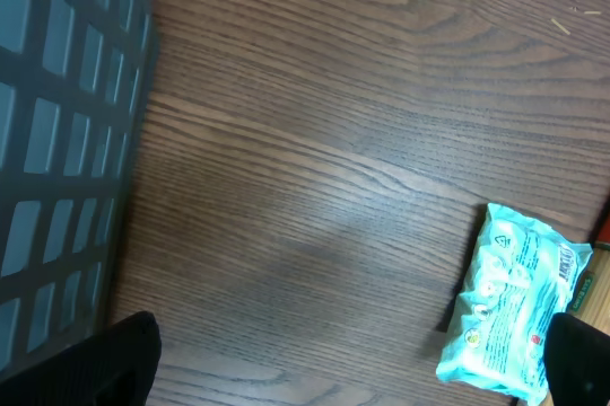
[request] whats the distance to the teal packet from the gripper fingers
a: 5.3 inches b: 3.6 inches c: 7.8 inches d: 2.4 inches
[reply] c
